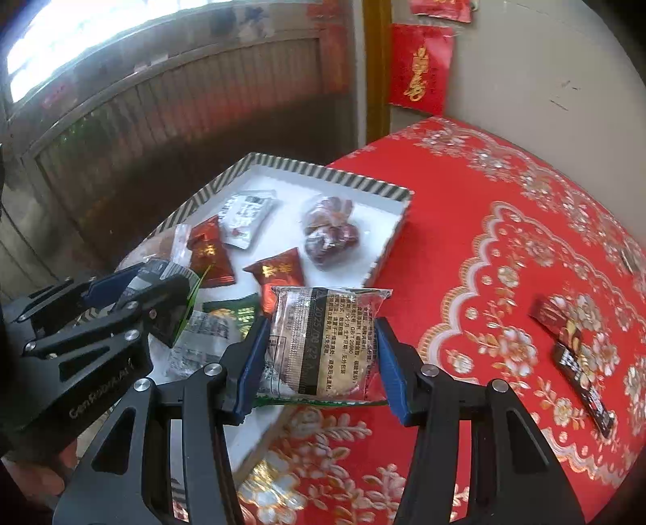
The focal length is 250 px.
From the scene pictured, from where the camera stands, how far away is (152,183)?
0.348 metres

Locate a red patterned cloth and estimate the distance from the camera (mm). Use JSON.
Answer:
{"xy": [505, 242], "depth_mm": 230}

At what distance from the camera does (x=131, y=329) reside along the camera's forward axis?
8.4 centimetres

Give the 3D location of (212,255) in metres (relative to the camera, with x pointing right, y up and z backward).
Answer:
(-0.098, 0.008, -0.214)

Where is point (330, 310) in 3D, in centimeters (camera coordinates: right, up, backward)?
(0.4, -2.1, -10.9)

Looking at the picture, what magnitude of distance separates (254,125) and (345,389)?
498mm

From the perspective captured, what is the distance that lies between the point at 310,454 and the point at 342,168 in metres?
0.335

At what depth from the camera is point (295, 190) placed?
299 mm

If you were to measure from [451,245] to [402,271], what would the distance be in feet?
0.223

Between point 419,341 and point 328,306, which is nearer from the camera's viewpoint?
point 328,306

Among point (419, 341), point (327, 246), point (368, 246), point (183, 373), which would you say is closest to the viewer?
point (183, 373)

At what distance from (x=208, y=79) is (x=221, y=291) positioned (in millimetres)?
371

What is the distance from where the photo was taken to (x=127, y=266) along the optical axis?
172 millimetres

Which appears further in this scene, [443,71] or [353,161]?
[443,71]

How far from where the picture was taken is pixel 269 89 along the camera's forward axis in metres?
0.405

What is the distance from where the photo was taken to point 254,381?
8.3 cm

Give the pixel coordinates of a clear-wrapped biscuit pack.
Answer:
(323, 343)

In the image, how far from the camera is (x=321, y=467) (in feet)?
0.410

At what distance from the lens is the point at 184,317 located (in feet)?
0.452
